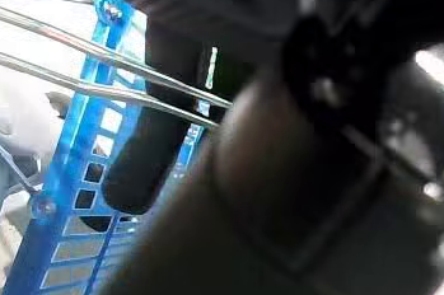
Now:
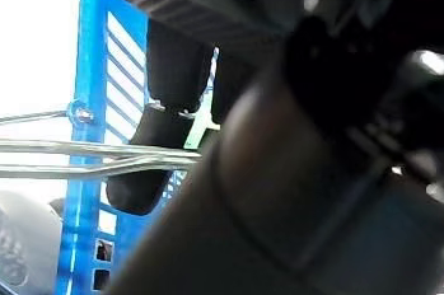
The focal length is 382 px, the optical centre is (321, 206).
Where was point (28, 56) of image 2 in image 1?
out of view
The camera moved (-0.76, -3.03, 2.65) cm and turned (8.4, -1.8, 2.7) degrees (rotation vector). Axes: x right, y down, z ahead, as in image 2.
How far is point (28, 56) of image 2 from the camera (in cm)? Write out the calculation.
Same point in image 1: out of view, so can't triangulate
Estimated depth ≈ 40.9 cm
